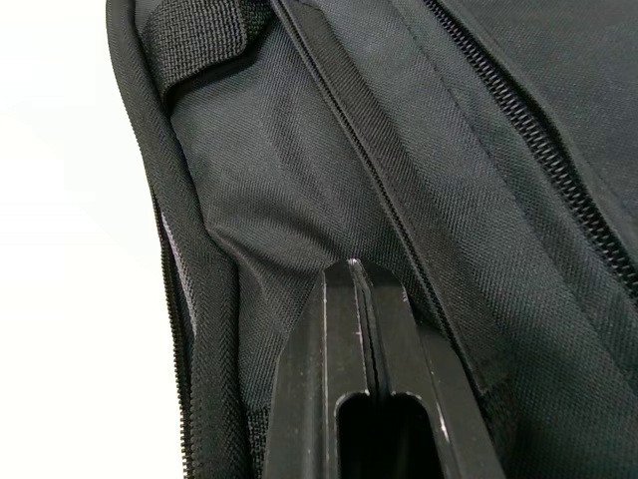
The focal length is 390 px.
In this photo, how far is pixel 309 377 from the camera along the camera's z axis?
0.061 meters

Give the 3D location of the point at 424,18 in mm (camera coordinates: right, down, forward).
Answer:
(32, -66, 117)

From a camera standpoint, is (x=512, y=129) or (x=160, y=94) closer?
(x=512, y=129)

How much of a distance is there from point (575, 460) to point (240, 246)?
8.9 cm

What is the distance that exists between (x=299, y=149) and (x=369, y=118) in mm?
22

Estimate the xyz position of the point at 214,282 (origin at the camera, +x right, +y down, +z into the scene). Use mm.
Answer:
(-27, 12, 103)

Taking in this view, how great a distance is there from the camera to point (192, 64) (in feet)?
0.419

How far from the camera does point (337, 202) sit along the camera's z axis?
0.104m

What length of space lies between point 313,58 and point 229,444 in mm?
101

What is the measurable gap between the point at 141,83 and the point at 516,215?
4.84 inches

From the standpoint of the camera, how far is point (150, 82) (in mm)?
132

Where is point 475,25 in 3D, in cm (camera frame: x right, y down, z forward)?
(4.5, -6.0, 11.0)

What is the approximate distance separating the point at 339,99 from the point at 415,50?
0.029 meters

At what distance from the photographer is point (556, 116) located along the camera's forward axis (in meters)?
0.096

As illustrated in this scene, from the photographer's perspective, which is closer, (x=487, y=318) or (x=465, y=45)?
(x=487, y=318)

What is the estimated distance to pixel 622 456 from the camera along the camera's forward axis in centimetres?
7.4

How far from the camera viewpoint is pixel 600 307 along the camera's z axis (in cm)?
8.0

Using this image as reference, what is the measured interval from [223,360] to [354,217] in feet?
0.154

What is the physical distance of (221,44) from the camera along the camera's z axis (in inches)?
4.97

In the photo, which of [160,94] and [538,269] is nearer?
[538,269]

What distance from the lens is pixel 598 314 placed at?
8.0 centimetres
